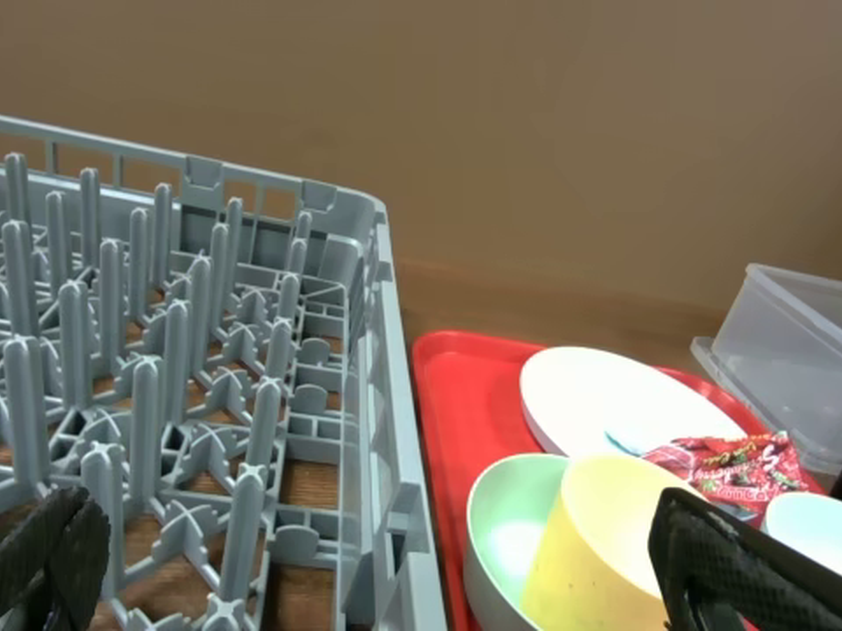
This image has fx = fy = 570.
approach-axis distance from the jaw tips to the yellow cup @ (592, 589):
79 millimeters
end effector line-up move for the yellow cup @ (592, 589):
right by 83 millimeters and down by 118 millimeters
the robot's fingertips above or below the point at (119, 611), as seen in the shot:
above
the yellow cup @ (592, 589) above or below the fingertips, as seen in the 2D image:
below
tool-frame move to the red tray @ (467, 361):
right by 73 millimeters, down by 171 millimeters and forward by 341 millimeters
